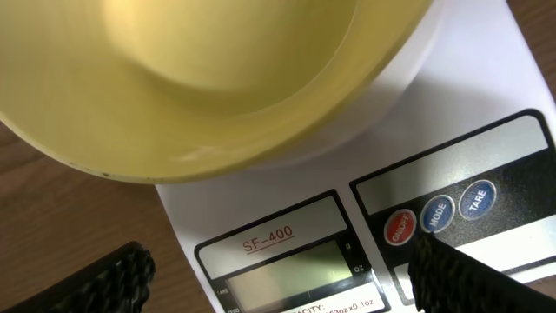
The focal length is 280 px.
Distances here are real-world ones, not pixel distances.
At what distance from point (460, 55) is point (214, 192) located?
0.107m

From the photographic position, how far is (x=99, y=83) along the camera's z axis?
3.49 inches

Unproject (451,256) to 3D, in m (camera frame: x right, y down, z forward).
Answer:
(0.047, 0.027, 0.077)

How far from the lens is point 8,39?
0.074m

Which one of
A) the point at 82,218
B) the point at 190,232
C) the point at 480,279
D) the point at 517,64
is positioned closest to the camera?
the point at 480,279

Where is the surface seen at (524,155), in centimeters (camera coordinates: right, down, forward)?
(8.6, -0.1, 9.8)

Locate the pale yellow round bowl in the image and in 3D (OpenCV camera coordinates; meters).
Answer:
(218, 130), at (-0.019, -0.008, 0.088)

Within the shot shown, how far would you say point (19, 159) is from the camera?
6.69 inches

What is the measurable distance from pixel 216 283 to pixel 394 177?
3.50 inches

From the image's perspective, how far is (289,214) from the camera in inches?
4.54

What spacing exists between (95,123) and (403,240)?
112mm

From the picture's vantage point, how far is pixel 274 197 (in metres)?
0.116

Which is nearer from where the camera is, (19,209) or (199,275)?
(199,275)

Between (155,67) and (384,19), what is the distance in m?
0.078

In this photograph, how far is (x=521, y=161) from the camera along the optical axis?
9.8 cm

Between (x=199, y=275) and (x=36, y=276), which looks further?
(x=36, y=276)

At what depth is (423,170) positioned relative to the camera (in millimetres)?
104

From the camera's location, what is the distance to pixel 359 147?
108 millimetres

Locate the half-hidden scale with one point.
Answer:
(452, 114)
